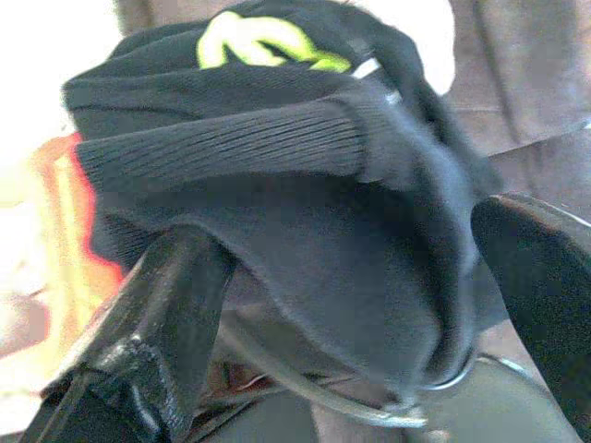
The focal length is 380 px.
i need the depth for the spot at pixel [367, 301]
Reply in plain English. 0.102 m or so.
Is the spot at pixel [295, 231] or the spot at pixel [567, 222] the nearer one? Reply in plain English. It looks like the spot at pixel [567, 222] is nearer.
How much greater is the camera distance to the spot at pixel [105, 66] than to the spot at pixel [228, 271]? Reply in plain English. Close to 0.034 m.
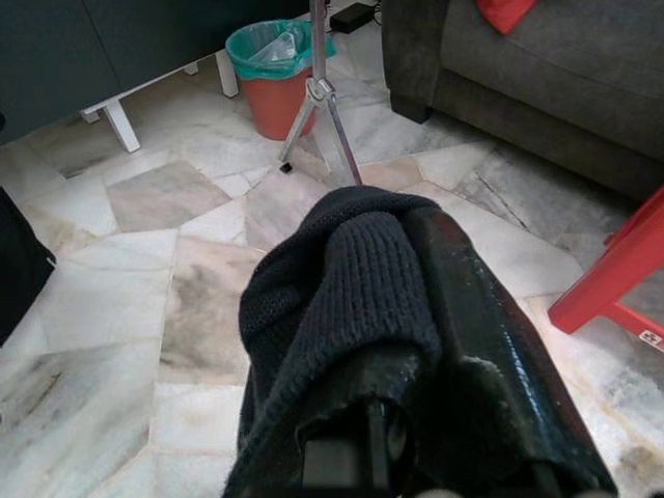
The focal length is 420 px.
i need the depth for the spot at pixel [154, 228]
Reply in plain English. 1.037 m or so.
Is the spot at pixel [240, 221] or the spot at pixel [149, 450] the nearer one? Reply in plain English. It looks like the spot at pixel [149, 450] is nearer.
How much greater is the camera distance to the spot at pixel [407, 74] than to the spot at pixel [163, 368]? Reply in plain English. Close to 0.379 m.
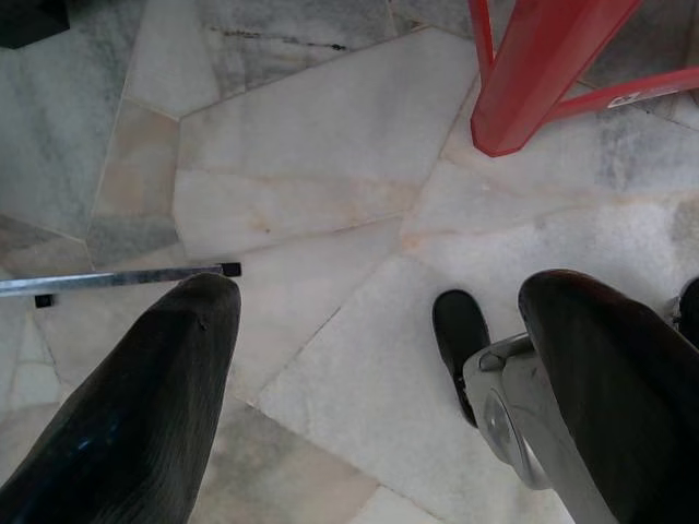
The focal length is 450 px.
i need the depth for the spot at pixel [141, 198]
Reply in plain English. 0.703 m or so.
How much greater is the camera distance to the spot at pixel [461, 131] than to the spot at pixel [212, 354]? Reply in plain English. Close to 0.543 m.
